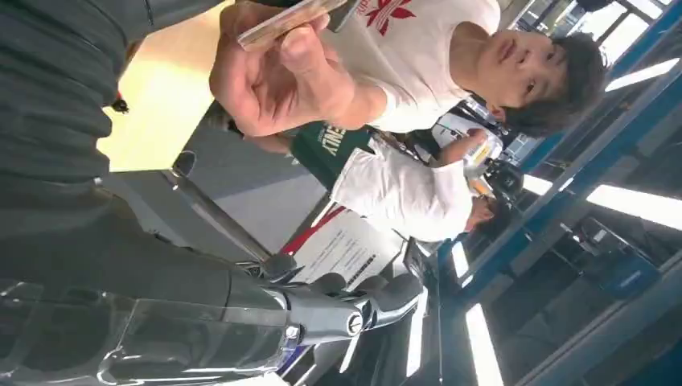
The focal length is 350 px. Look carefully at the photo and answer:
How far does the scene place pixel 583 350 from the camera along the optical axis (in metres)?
2.049

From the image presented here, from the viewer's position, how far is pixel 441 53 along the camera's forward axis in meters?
0.771
